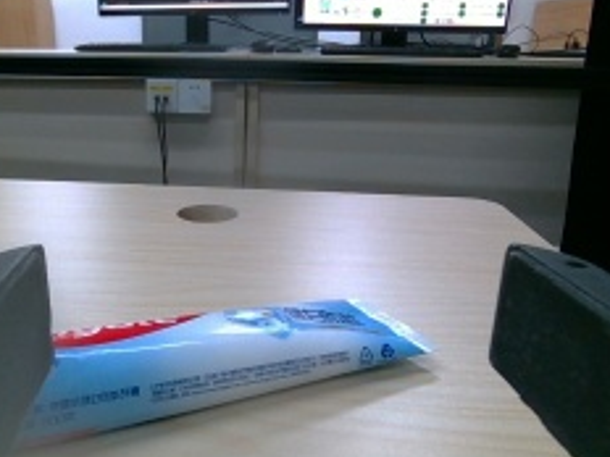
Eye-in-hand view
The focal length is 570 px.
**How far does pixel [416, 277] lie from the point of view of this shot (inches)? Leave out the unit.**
14.1

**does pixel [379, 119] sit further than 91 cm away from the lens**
Yep.

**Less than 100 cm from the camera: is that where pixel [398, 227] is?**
Yep.

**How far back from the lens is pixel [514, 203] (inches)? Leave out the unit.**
60.7

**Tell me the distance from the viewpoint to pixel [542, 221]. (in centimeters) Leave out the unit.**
155.9

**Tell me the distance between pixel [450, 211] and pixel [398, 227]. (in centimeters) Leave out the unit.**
7.0

